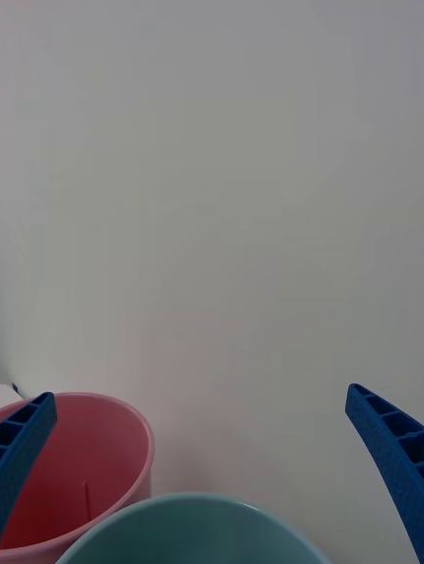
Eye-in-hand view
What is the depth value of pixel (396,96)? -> Maybe 22.0 cm.
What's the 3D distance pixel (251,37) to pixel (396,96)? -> My estimate is 11.2 cm.
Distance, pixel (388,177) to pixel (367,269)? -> About 5.7 cm.
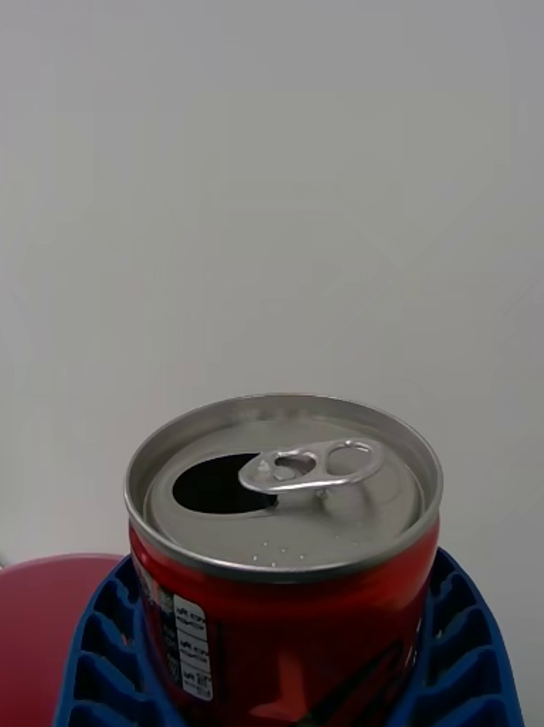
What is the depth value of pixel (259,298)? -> Maybe 33.7 cm.
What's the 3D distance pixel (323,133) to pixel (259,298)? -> My estimate is 10.0 cm.
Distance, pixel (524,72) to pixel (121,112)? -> About 27.0 cm.
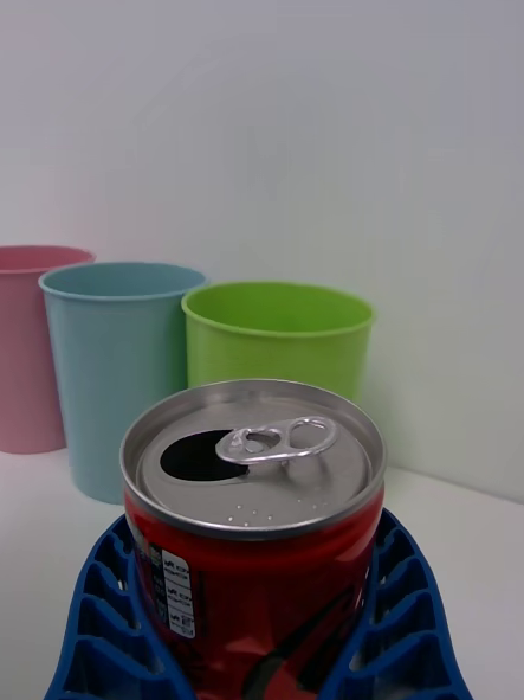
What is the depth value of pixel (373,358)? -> Maybe 53.8 cm.
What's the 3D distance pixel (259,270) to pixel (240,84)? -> My estimate is 20.5 cm.
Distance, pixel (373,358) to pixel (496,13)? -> About 33.4 cm.
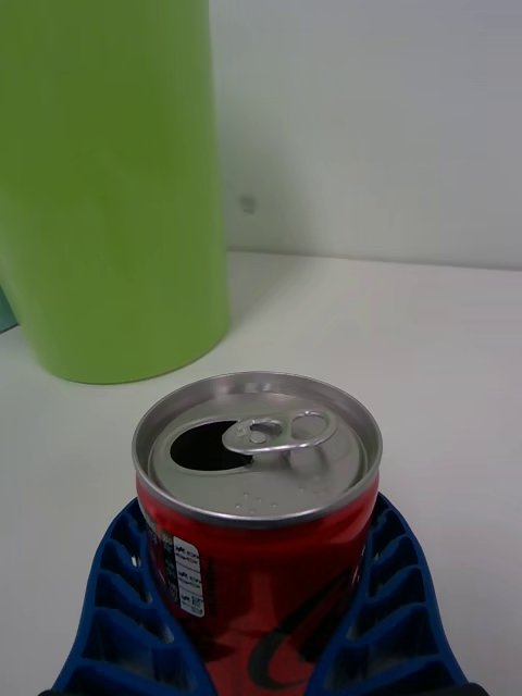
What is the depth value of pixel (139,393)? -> Maybe 26.7 cm.
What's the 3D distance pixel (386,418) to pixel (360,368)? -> My estimate is 4.6 cm.
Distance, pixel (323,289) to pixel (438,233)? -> About 11.9 cm.
